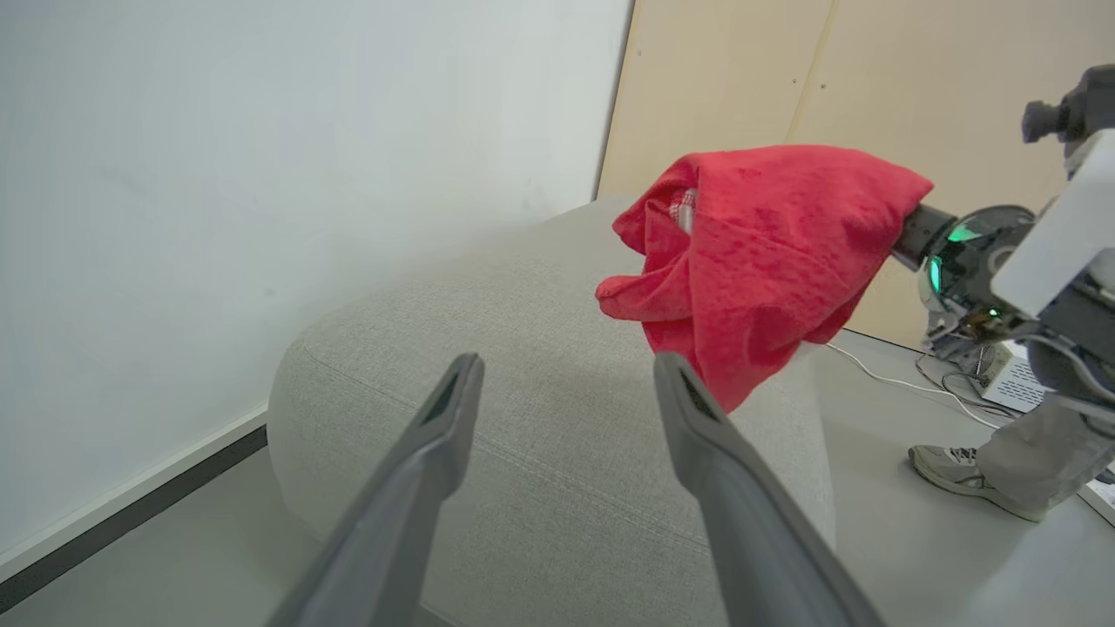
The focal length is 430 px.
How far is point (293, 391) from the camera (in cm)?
41.0
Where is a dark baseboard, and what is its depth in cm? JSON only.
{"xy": [160, 497], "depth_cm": 55.7}
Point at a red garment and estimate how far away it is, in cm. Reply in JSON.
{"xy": [749, 286], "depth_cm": 19.5}
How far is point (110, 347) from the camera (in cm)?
45.8
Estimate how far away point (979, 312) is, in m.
0.172
